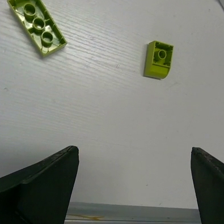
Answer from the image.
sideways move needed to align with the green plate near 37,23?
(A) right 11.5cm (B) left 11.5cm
B
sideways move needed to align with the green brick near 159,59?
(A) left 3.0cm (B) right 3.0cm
B
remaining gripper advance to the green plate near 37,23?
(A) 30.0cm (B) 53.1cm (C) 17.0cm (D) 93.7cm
C
